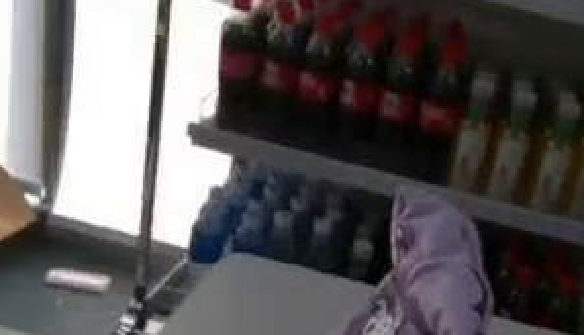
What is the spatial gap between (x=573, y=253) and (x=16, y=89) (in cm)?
159.1

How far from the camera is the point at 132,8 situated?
1853 mm

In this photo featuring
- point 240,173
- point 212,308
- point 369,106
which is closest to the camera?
point 212,308

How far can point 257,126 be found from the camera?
1.18 meters

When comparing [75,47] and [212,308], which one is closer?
[212,308]

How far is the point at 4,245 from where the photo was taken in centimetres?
203.1

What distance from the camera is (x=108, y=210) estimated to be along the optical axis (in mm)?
2053

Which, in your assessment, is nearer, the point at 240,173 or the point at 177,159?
the point at 240,173

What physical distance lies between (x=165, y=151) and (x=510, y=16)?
3.318 feet

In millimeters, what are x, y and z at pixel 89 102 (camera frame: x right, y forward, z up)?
(-555, 1969, 179)

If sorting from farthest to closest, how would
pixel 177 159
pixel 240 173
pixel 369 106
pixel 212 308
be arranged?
pixel 177 159, pixel 240 173, pixel 369 106, pixel 212 308

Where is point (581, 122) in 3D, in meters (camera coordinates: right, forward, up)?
(0.496, 1.048, 0.079)

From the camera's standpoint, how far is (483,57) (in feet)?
4.25

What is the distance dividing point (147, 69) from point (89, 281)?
0.60 metres

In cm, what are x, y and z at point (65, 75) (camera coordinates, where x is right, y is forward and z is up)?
(-60.8, 194.2, 25.1)

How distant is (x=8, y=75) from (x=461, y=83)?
143.2cm

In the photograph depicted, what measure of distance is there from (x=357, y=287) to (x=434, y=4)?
87.4cm

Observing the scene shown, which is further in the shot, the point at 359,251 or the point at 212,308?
the point at 359,251

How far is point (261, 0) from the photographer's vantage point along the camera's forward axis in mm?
1209

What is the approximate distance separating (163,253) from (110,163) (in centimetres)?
30.3

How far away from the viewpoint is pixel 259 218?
1.24 m

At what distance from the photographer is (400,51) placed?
1085mm

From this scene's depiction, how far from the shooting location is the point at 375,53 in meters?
1.10
